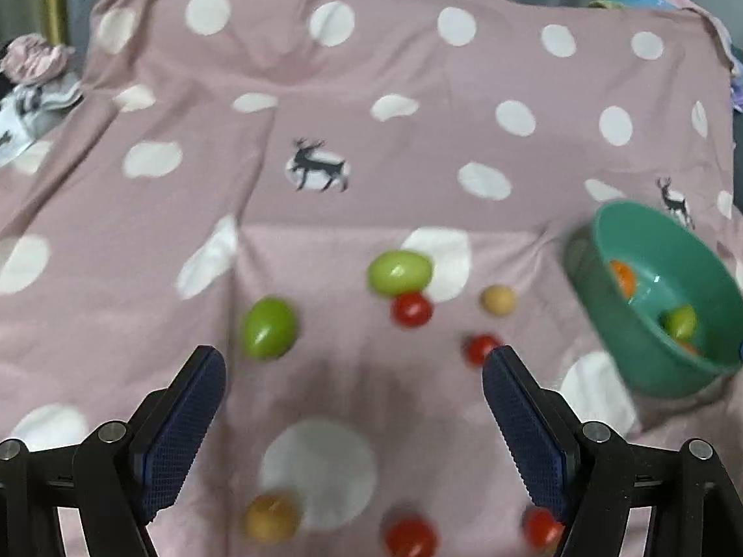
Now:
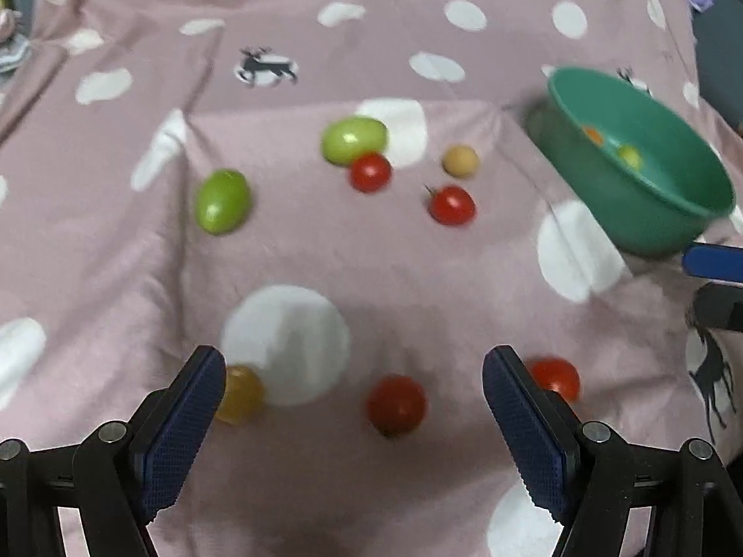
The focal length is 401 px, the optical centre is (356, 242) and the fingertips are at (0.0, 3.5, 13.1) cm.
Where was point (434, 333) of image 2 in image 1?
[454, 476]
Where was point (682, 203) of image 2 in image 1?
[695, 360]
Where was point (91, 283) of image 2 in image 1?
[133, 388]
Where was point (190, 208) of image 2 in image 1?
[237, 328]
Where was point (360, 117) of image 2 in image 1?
[409, 250]
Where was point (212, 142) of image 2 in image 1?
[263, 258]
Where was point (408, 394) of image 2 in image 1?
[423, 531]
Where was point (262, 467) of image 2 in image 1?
out of view
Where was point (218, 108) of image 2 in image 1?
[270, 218]
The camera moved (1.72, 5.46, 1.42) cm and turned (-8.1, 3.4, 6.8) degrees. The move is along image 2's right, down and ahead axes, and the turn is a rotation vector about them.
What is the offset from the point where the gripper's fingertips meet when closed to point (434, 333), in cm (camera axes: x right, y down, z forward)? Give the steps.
Match in image 1: (454, 476)
Lens distortion: too large to triangulate
Estimated depth: about 21.8 cm
Right of the camera: about 4.4 cm
Down from the camera: about 5.1 cm
Offset = (right, down, depth) - fingertips = (4.4, 5.1, 21.8) - (0.0, 3.5, 13.1) = (4.4, 1.6, 8.7) cm
Would closing now pinch that exact spot? no
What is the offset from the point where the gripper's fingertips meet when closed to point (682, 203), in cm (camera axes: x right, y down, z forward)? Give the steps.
Match in image 1: (695, 360)
Lens distortion: too large to triangulate
Estimated depth: about 20.4 cm
Right of the camera: about 22.1 cm
Down from the camera: about -2.6 cm
Offset = (right, down, depth) - fingertips = (22.1, -2.6, 20.4) - (0.0, 3.5, 13.1) = (22.1, -6.1, 7.3) cm
Would closing now pinch that exact spot? no
